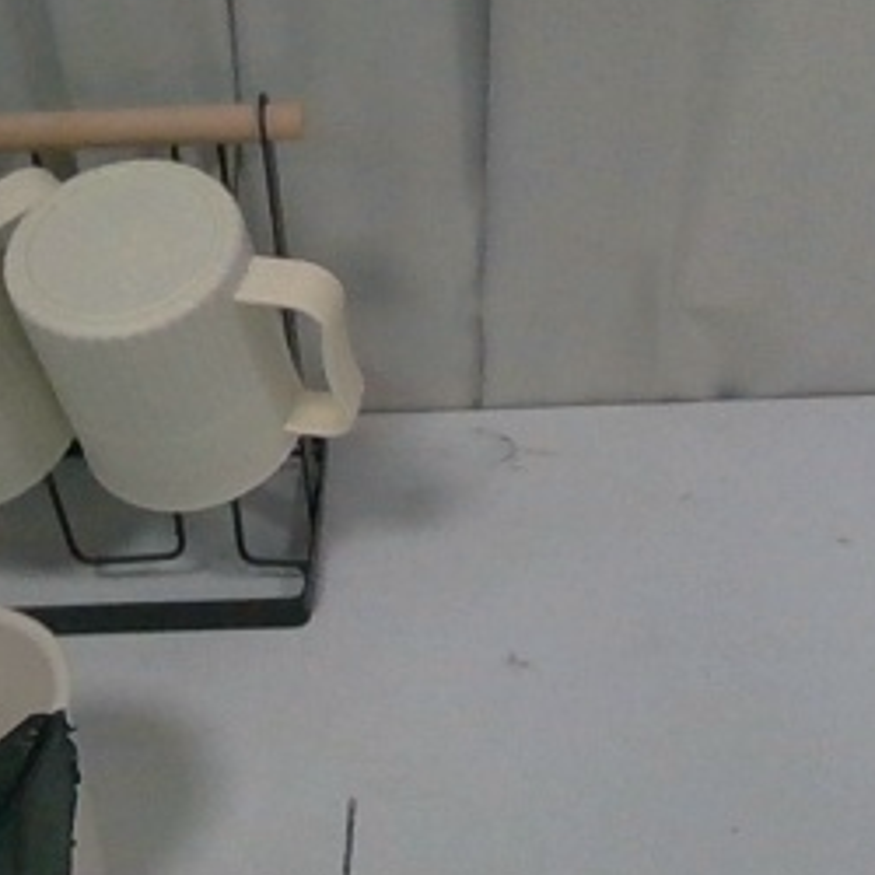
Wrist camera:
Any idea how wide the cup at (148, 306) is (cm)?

Maybe 9 centimetres.

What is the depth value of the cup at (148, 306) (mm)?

Roughly 411 millimetres.

